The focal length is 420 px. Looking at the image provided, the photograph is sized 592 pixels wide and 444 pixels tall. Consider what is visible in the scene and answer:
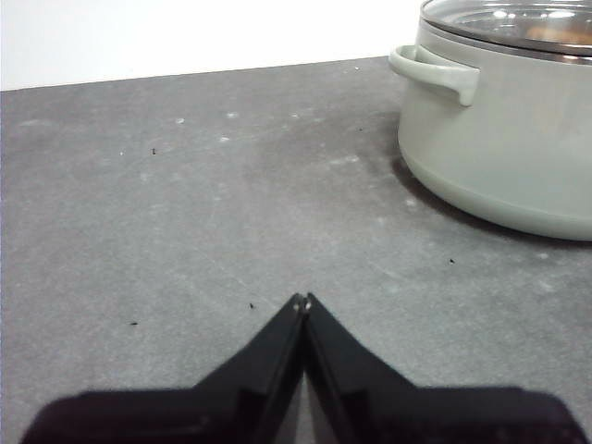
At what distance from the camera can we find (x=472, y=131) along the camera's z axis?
0.945ft

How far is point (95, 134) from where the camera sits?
1.619ft

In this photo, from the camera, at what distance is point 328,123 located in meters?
0.509

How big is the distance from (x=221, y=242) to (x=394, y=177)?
0.178 meters

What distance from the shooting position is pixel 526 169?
275mm

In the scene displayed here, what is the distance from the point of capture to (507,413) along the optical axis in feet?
0.174

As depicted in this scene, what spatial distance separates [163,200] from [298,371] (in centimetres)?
29.3

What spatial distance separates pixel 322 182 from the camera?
15.58 inches

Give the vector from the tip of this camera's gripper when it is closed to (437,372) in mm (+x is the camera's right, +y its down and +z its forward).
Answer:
(73, 55, 98)

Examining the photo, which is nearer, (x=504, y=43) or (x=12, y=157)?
(x=504, y=43)

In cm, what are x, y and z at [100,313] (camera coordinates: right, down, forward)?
(-12.9, 5.8, 26.9)

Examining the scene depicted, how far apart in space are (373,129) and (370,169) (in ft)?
0.317

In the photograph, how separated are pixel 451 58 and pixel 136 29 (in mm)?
530

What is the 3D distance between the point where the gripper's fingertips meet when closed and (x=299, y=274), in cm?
16.2

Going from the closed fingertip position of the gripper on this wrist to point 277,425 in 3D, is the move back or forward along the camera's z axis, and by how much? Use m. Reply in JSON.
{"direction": "back", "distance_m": 0.046}

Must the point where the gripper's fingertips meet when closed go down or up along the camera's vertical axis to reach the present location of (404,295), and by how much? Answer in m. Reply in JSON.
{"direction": "down", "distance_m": 0.021}

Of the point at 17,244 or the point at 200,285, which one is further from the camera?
the point at 17,244

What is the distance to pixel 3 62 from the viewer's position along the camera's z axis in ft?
2.020

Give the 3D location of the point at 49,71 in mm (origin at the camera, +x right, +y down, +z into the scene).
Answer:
(-384, -229, 639)

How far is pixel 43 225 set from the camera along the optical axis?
1.140 ft

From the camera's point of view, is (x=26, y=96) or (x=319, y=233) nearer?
(x=319, y=233)

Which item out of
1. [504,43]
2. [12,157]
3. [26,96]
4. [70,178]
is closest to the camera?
[504,43]

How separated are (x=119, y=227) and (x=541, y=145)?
0.312 m

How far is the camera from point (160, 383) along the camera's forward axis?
0.228m

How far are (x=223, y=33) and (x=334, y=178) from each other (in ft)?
1.327

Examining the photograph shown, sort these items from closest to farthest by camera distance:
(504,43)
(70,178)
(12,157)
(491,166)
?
1. (504,43)
2. (491,166)
3. (70,178)
4. (12,157)

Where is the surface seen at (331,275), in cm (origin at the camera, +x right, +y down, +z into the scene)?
(2.0, 3.7, 29.3)
